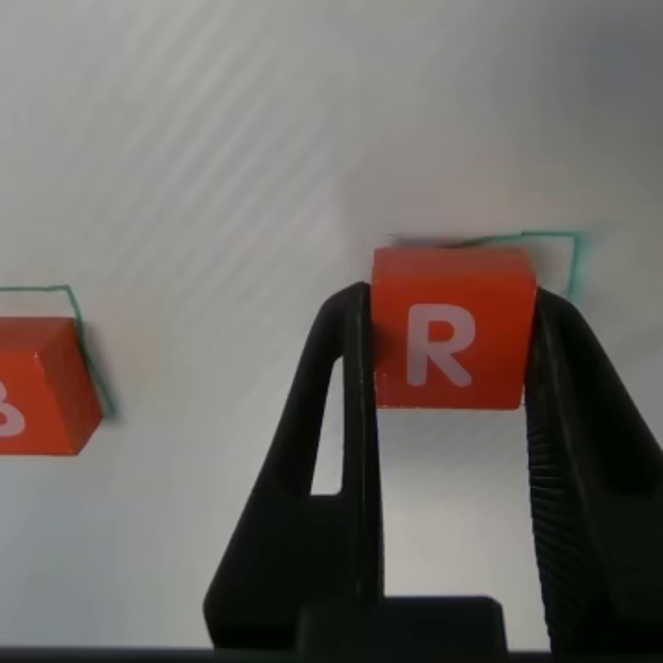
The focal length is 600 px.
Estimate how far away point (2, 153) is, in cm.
11.7
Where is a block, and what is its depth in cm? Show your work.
Position in the image: (0, 371)
Edge pixels: (2, 317), (2, 453)
Size in pixels = 453 − 317 = 136 px
True size ≈ 3.1 cm
Distance = focal length × true size ÷ size in pixels = 600 × 3.1 ÷ 136 = 13.7 cm
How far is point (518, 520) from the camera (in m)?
0.165
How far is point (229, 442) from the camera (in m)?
0.153
